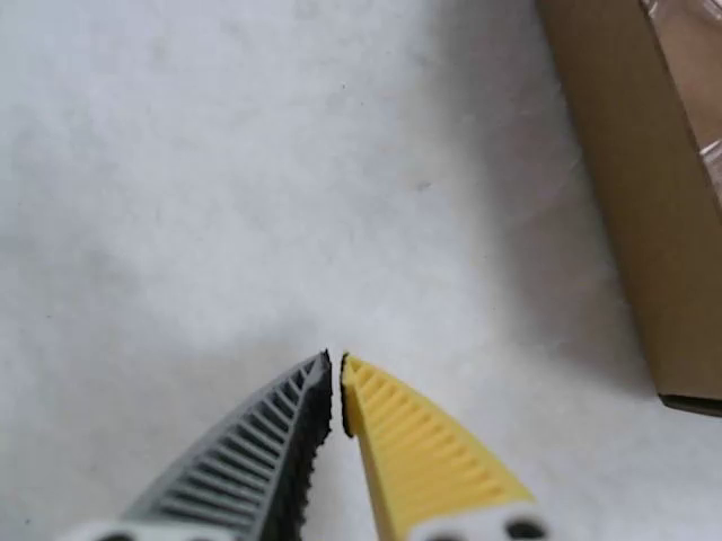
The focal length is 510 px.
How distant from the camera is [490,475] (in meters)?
0.09

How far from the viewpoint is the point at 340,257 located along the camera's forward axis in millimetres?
177

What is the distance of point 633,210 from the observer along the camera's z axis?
15.9 centimetres

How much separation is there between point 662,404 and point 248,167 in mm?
160

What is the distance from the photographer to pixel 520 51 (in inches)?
7.54

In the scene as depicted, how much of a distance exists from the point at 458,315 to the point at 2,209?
0.16 metres

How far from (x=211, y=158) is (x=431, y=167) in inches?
3.14

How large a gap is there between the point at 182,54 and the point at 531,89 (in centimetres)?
13.1

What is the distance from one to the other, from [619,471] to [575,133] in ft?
0.38

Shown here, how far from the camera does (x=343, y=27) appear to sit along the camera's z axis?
0.19 meters

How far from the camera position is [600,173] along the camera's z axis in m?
0.17

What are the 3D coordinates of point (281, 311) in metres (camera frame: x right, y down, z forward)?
(-0.027, 0.014, 0.174)

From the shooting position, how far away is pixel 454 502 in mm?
88

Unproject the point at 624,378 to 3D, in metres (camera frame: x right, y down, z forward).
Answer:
(0.086, 0.035, 0.167)

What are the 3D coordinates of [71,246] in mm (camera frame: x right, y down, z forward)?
(-102, -9, 180)

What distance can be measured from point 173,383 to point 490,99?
0.15 metres

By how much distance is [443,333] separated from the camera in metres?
0.17

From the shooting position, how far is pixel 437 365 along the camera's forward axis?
0.17 metres
